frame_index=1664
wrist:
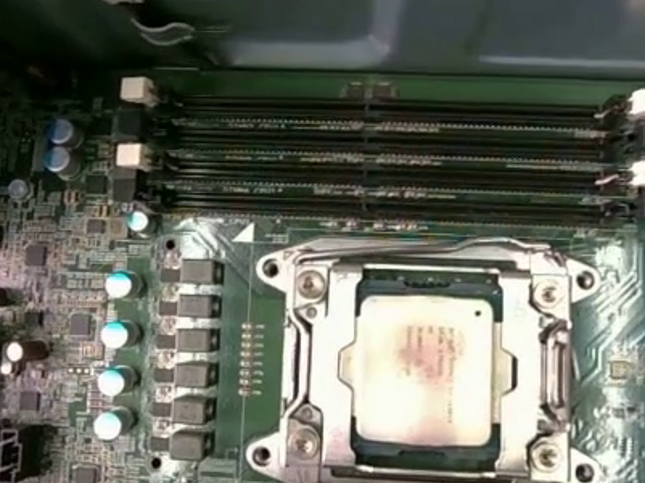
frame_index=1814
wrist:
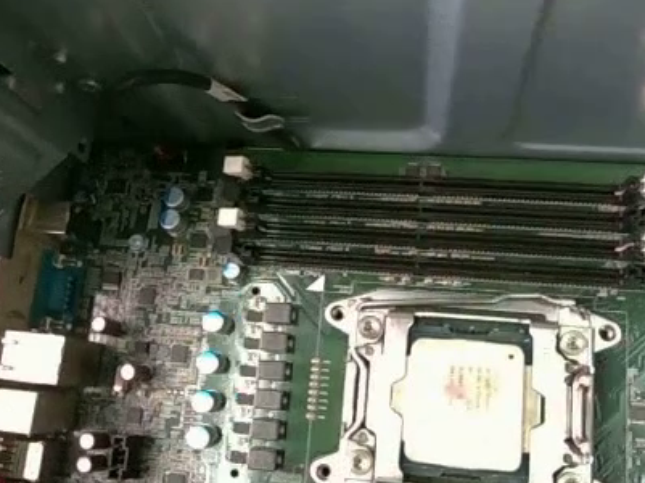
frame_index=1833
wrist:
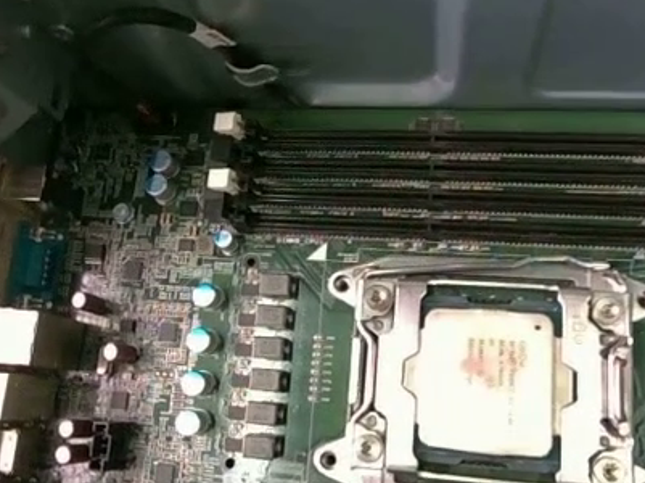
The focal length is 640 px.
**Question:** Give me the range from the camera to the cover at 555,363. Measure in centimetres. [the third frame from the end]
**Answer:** 18.1 centimetres

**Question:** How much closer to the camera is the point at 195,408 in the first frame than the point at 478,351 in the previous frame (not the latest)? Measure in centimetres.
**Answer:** 3.1 centimetres

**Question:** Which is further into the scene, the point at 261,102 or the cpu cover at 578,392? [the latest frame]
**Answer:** The point at 261,102

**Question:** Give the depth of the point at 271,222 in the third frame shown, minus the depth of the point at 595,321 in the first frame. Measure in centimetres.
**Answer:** 3.1 centimetres

